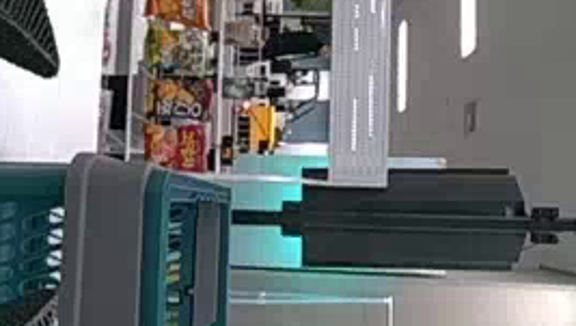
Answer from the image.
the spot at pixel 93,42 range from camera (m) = 0.75
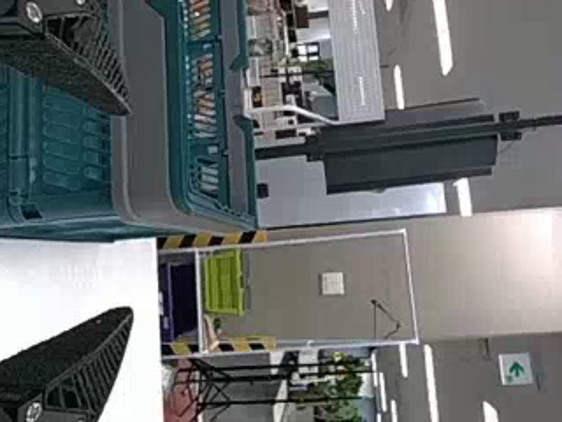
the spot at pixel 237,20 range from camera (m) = 0.61
